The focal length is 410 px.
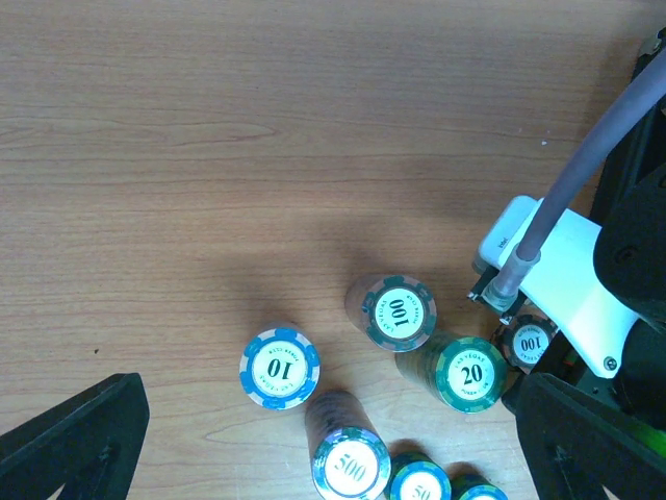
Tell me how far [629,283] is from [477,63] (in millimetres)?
251

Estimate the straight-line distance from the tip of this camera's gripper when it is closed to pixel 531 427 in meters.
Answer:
0.045

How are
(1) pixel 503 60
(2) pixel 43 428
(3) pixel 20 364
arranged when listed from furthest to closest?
(1) pixel 503 60 > (3) pixel 20 364 > (2) pixel 43 428

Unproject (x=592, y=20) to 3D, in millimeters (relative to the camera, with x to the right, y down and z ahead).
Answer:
(207, -182, 316)

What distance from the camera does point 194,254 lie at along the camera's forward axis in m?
0.268

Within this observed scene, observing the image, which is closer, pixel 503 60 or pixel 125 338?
pixel 125 338

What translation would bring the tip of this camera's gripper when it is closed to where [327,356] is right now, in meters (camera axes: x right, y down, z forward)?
(-0.002, 0.035, 0.177)

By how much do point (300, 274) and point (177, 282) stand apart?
80mm

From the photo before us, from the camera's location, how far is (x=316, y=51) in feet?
0.950

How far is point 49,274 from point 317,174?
0.186 meters

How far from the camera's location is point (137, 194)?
268 millimetres

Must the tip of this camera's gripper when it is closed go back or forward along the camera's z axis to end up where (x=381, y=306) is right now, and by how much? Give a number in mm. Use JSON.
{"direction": "forward", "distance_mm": 114}

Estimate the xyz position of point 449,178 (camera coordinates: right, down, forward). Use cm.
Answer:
(8.6, -5.3, 29.3)

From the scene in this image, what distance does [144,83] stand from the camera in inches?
10.81

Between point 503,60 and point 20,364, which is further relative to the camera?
point 503,60

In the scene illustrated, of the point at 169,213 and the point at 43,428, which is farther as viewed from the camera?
the point at 169,213

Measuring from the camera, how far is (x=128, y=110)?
10.71 inches

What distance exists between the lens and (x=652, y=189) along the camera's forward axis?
0.388ft

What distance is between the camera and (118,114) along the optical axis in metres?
0.271

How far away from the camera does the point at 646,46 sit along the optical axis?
0.313 metres

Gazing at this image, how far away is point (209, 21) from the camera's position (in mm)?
283

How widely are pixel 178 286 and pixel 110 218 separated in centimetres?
6.3

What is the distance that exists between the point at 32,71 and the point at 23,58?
0.40 inches

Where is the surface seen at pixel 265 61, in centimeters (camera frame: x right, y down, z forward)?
(-4.5, -13.4, 28.5)

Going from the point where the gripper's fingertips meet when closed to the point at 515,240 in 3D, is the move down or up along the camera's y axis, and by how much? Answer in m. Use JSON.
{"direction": "up", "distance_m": 0.040}

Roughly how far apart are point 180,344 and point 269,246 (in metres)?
0.085

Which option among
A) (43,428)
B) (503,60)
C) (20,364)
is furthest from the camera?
(503,60)
